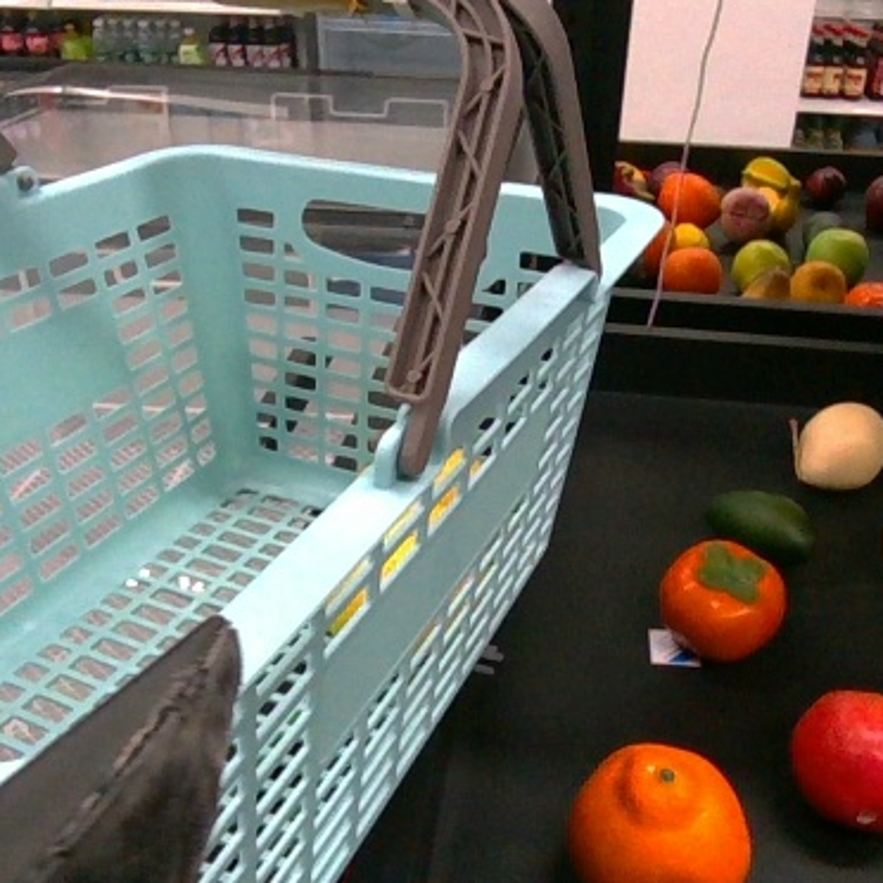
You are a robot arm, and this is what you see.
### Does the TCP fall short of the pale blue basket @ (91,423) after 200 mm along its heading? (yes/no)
Yes

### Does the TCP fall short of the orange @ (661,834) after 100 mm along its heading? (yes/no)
Yes

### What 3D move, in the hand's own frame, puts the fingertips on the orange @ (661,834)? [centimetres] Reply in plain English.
Measured from the fingertips in the tool frame, the orange @ (661,834) lies 7.6 cm to the right, 32.5 cm down and 23.2 cm forward.

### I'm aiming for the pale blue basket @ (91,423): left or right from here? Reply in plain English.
Aligning the TCP with the pale blue basket @ (91,423) requires a shift to the left.

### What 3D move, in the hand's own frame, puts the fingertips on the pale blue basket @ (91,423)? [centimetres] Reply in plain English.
The fingertips will meet the pale blue basket @ (91,423) after a gripper-frame move of 20.8 cm to the left, 15.4 cm down and 34.1 cm forward.

